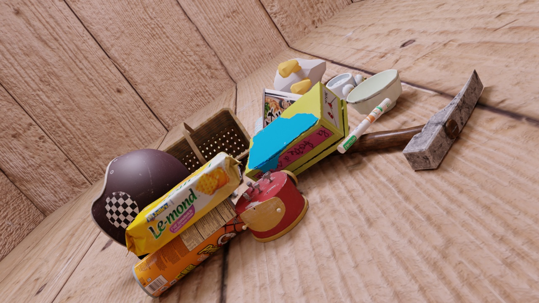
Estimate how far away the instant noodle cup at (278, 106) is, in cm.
99.2
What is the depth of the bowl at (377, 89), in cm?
81.4
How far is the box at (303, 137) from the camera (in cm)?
77.9
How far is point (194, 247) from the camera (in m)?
0.690
